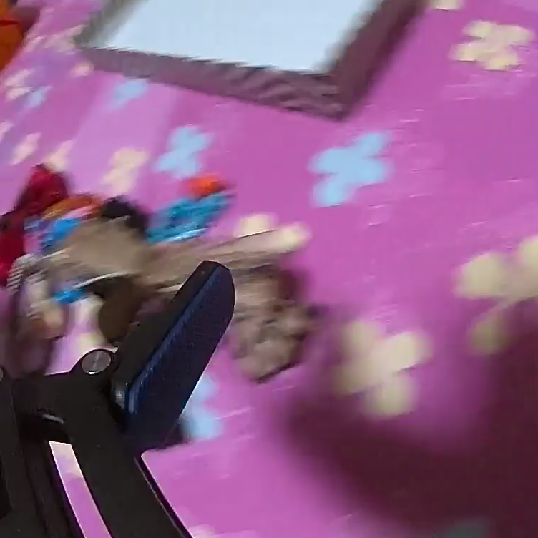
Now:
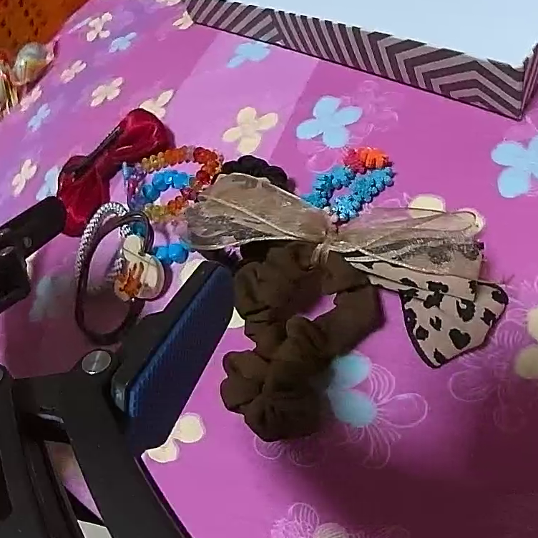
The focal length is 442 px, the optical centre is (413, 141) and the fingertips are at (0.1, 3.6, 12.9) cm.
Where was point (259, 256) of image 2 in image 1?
[104, 293]
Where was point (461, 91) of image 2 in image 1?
[287, 102]
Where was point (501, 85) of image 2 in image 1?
[315, 89]
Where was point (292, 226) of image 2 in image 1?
[131, 262]
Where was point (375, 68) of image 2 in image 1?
[222, 90]
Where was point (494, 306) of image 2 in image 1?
[302, 323]
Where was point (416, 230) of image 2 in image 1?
[230, 254]
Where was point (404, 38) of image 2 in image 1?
[220, 62]
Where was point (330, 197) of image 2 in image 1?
[172, 227]
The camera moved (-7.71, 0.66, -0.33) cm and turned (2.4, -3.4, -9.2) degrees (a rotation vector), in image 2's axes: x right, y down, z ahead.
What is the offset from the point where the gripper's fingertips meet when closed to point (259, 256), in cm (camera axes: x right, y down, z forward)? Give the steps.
Match in image 1: (104, 293)
Lens distortion: too large to triangulate
Depth ≈ 17.8 cm
Right of the camera ≈ -6.6 cm
Down from the camera ≈ 4.9 cm
Offset = (right, down, depth) - fingertips = (-6.6, 4.9, 17.8) - (0.1, 3.6, 12.9) = (-6.7, 1.3, 4.9) cm
Between the fingers? no
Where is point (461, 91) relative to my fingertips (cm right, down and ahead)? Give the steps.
Match in image 1: (287, 102)
Lens distortion: small
Corrected for the turn = (287, 102) rotated by (-2.4, 3.4, 9.2) degrees = (321, 104)
Parallax in x = 321 - 461 = -140 px
Pixels from centre = 321 - 413 = -92 px
Depth = (focal length * move right - pixels from centre * move ahead) / parallax = (442 * (-7.71) - (-92) * (-0.33)) / (-140) = (-3407.82 - 30.36) / (-140) = -3438.18 / (-140) = 24.6 cm
Right of the camera = (x - centre x) * depth / focal length = (461 - 413) * 24.6 / 442 = 2.7 cm
Down from the camera = (y - centre y) * depth / focal length = (91 - 141) * 24.6 / 442 = -2.8 cm
Offset = (right, down, depth) - fingertips = (2.7, -2.8, 24.6) - (0.1, 3.6, 12.9) = (2.6, -6.4, 11.7) cm
Between the fingers? no
